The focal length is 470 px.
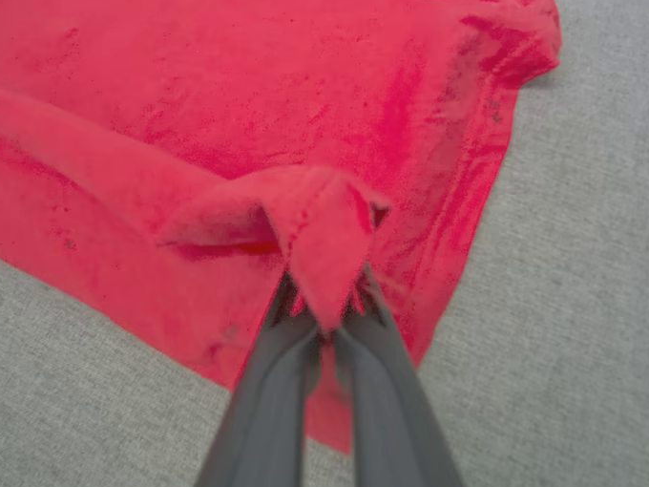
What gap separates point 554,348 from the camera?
6.65 inches

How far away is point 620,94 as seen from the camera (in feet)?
0.710

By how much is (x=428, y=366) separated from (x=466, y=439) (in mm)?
27

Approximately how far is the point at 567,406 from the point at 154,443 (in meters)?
0.145

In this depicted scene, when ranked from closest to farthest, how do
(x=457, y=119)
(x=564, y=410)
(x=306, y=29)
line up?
1. (x=564, y=410)
2. (x=457, y=119)
3. (x=306, y=29)

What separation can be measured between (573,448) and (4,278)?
0.227 m

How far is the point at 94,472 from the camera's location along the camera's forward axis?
0.538ft

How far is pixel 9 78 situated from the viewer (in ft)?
0.748

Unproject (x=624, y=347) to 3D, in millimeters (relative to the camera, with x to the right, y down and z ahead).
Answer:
(109, 37, 169)

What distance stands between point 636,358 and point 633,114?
115 millimetres

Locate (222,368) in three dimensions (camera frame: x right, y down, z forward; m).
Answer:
(-0.036, 0.043, 0.165)

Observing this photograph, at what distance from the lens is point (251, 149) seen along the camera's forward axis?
20.4 cm

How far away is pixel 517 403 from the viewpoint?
0.162 meters

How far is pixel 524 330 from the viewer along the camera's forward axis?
0.172 metres

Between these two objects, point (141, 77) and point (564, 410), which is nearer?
point (564, 410)

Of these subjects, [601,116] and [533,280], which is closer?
[533,280]

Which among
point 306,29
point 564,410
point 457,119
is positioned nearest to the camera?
point 564,410

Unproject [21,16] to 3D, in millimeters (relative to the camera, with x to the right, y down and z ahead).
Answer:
(-170, -127, 250)

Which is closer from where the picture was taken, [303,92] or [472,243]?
[472,243]

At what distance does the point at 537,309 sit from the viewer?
17.4 centimetres

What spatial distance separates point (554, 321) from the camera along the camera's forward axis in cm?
17.2

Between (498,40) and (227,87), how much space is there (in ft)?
0.415

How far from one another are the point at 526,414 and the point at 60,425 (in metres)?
0.167
